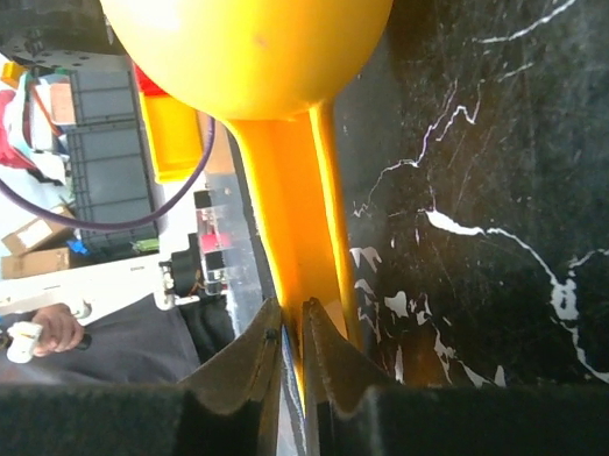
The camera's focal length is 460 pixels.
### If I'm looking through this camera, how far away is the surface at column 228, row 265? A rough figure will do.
about 636 millimeters

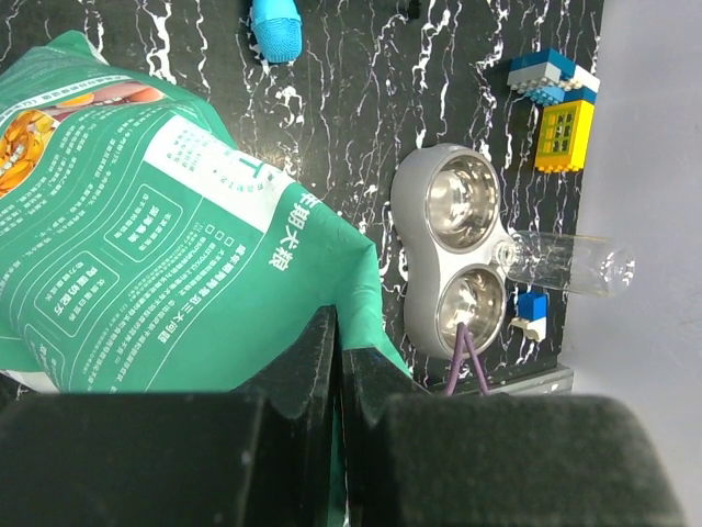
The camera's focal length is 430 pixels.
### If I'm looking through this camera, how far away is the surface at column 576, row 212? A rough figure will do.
about 780 millimeters

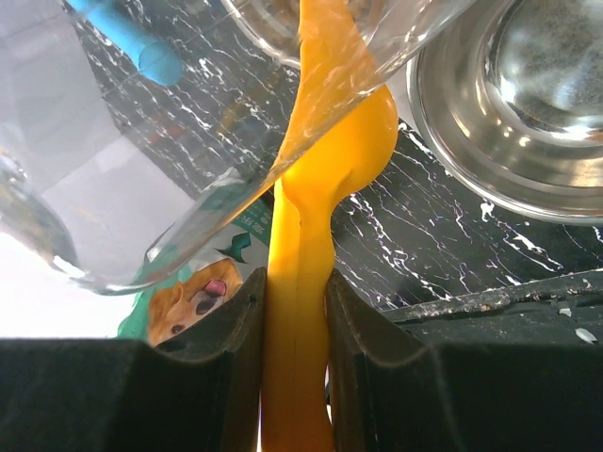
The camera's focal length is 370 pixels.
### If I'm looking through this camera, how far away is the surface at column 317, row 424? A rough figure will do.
about 110 millimeters

